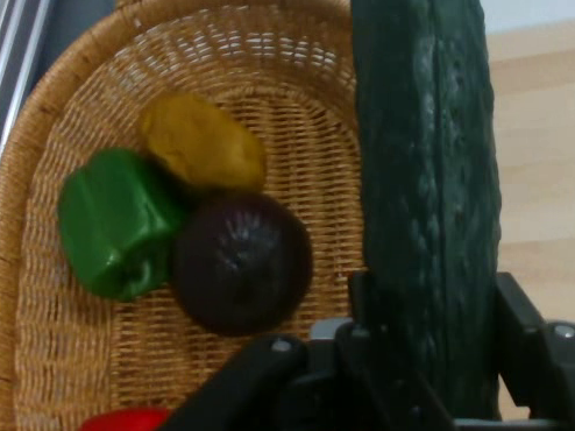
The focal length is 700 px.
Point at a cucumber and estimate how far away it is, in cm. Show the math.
Location: (427, 160)
Endpoints: (362, 164), (494, 157)
Size in pixels = sqrt((494 - 362)^2 + (164 - 157)^2) = 132 px
Real size ≈ 3.0 cm
Depth = focal length * real size / size in pixels = 700 * 3.0 / 132 = 15.9 cm
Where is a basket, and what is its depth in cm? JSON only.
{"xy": [48, 371], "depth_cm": 42.3}
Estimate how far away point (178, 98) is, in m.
0.43
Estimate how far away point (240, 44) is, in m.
0.47
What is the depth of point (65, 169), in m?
0.46
